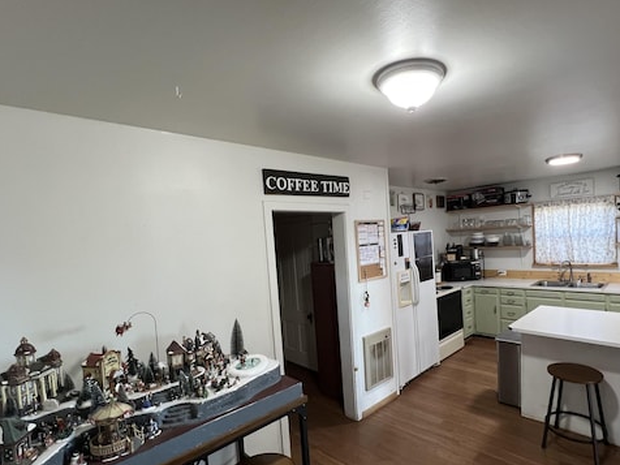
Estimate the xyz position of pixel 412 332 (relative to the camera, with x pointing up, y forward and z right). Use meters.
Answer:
(-1.16, 3.63, 1.19)

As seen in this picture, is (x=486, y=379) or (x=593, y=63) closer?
(x=593, y=63)

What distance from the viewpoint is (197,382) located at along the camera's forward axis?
5.10ft

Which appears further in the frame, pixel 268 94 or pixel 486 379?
pixel 486 379

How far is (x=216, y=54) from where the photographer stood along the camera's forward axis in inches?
50.6

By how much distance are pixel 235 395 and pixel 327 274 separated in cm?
186

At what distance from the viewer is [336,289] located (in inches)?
125

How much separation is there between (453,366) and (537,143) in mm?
2752

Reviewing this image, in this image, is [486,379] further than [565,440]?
Yes

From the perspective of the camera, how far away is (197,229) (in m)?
2.19

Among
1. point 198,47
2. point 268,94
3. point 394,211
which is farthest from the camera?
point 394,211

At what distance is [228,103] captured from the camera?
1.73 metres

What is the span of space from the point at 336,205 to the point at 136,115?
1602 millimetres

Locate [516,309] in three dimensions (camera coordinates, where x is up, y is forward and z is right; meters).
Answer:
(-1.10, 4.34, 2.95)

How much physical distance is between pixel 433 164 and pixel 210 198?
2258mm

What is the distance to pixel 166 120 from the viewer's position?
1.94m

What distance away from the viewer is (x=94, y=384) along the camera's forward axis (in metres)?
1.49

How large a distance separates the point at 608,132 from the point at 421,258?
2.06 metres

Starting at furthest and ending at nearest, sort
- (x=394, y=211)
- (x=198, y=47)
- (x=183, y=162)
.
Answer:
(x=394, y=211)
(x=183, y=162)
(x=198, y=47)

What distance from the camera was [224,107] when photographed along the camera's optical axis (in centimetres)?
178

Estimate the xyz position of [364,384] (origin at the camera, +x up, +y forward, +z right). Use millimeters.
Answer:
(-1468, 3046, 531)

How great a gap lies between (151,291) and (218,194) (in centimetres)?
72

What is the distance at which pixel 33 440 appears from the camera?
1.31 metres
